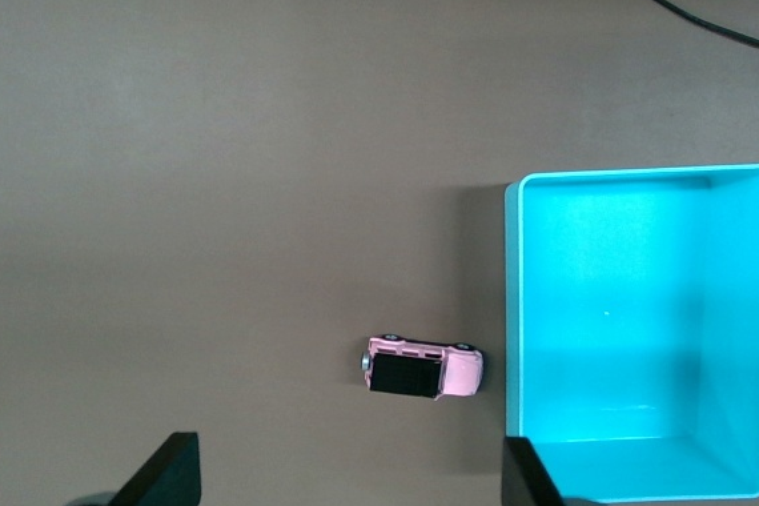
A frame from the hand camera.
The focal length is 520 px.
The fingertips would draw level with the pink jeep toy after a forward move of 357mm.
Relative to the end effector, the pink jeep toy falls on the right.
